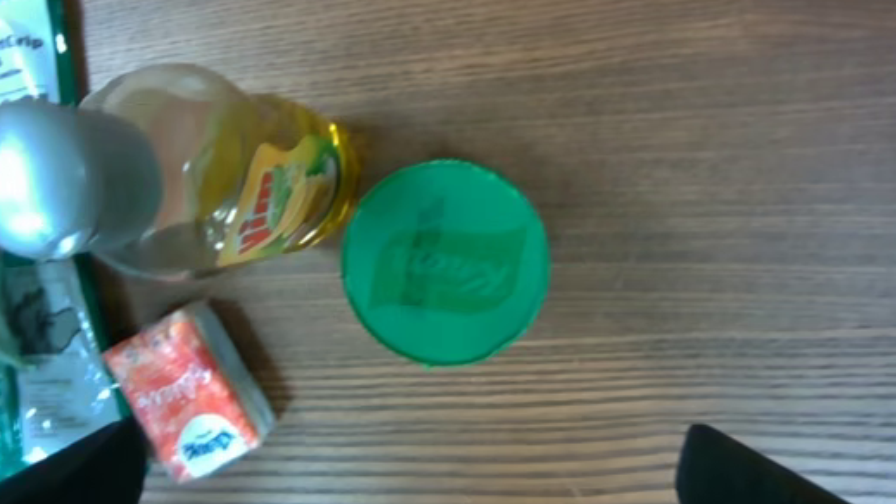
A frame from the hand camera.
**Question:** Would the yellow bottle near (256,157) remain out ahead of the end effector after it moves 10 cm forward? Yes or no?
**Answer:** No.

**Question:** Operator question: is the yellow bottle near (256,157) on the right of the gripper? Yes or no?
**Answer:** No.

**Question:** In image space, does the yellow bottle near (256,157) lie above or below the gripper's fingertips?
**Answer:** Above.

